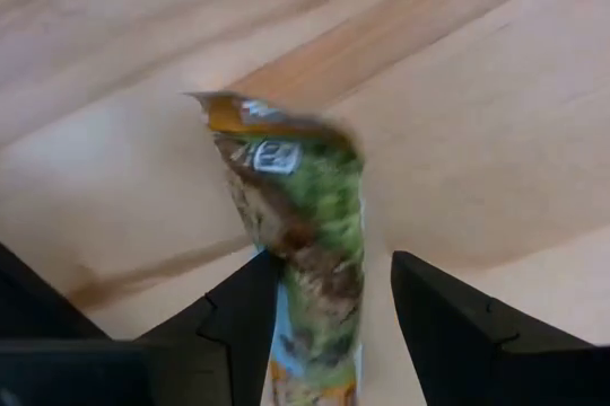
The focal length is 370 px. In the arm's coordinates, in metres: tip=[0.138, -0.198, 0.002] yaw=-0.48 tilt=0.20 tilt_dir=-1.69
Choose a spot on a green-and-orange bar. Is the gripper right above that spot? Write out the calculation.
Green-and-orange bar: at (303, 214)
Where the gripper would land: (340, 270)
Error right in the picture ≈ -0.011 m
Error up in the picture ≈ 0.023 m
Picture right, in the arm's axes = (cos(yaw), sin(yaw)) = (cos(-0.48), sin(-0.48)) = (0.887, -0.462)
Picture up, in the arm's axes = (-sin(yaw), cos(yaw)) = (0.462, 0.887)
Move = error right × picture right + error up × picture up = -0.011 × (0.887, -0.462) + 0.023 × (0.462, 0.887) = (0.001, 0.025) m
Target = tip + move = (0.138, -0.198) + (0.001, 0.025) = (0.139, -0.173) m
Distance to move = √(0.001² + 0.025²) = 0.025 m
Lined up (within 0.02 m)? 0.025 ≥ 0.02, so no
